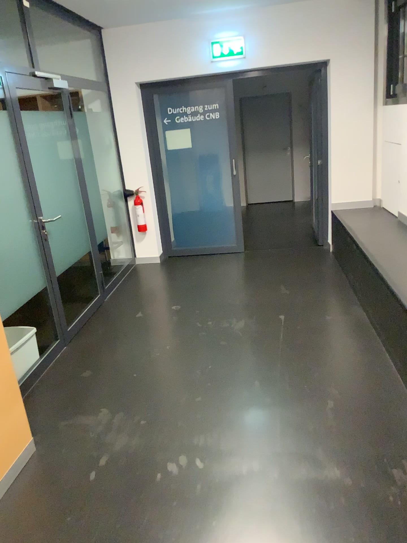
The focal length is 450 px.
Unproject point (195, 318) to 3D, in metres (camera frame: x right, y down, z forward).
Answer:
(-0.06, 0.45, 3.83)

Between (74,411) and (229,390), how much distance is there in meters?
0.94

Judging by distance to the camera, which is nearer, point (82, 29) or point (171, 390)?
point (171, 390)

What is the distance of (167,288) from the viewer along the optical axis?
180 inches

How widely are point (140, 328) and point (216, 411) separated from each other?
4.45 ft

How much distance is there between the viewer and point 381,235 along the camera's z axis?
12.8 feet

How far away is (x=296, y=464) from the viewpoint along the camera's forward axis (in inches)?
83.1

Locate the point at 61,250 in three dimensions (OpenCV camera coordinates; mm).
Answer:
(-1142, -123, 3639)

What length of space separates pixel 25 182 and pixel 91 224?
4.20 feet

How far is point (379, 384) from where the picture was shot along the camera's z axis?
8.67 ft

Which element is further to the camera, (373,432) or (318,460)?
(373,432)

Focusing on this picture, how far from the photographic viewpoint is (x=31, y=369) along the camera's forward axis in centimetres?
303

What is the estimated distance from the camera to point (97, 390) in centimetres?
289

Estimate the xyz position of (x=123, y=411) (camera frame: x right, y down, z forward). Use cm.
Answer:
(-47, 86, 264)

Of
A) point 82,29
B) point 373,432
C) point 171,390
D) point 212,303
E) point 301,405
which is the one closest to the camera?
point 373,432

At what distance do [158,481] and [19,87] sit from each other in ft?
8.66

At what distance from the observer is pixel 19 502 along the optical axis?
2.03 metres

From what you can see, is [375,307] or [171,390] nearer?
[171,390]

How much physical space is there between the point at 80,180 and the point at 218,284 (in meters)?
1.66

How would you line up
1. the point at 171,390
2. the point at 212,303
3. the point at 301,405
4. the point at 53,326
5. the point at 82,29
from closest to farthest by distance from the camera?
the point at 301,405
the point at 171,390
the point at 53,326
the point at 212,303
the point at 82,29

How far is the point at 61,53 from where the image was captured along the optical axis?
3863 mm

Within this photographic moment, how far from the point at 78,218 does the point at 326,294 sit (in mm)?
2326

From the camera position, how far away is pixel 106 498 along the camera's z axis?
202 cm
